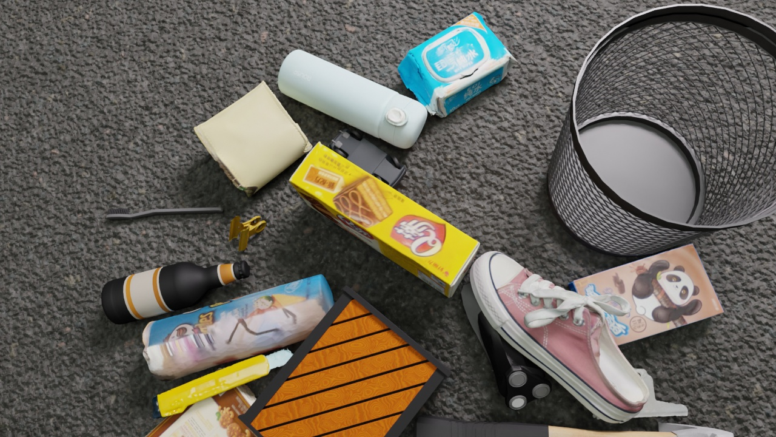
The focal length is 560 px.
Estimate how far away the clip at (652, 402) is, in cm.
64.0
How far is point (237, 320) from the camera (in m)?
0.648
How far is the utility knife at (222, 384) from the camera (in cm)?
66.2
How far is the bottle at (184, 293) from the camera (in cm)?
71.7
